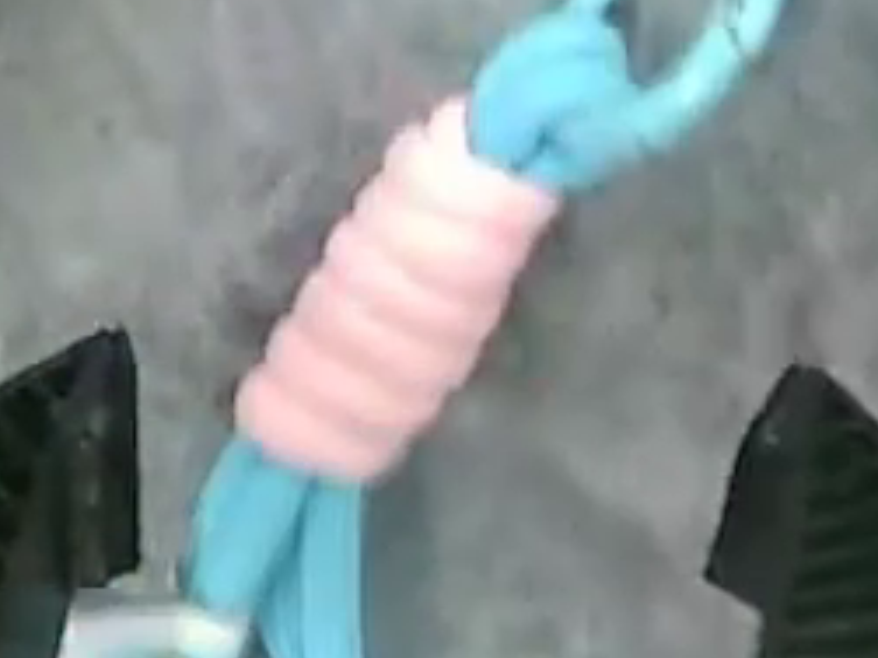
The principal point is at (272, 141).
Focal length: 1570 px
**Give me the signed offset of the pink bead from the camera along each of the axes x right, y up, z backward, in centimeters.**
(1.1, -1.3, -13.6)

